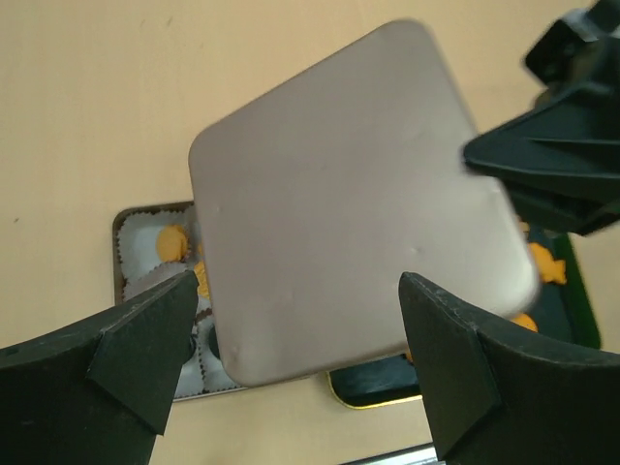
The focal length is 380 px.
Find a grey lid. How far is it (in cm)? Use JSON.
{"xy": [334, 188], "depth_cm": 19.0}
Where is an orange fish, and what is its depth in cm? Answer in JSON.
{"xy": [552, 270], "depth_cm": 43.3}
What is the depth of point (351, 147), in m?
0.19
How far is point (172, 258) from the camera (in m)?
0.38
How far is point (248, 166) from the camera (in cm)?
21.1
